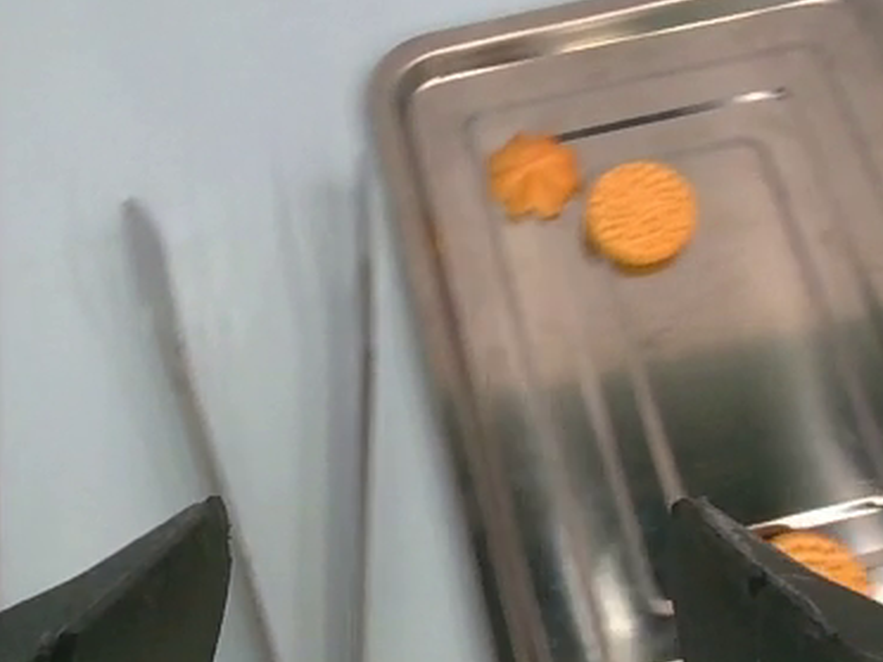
Input: Which edge of the image, left or right, is the orange cookie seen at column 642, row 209 closer to than the gripper is?
A. right
B. left
Output: A
Input: Of the two sideways gaps around the orange cookie, is the gap to the left border the smaller one?
A. yes
B. no
Output: B
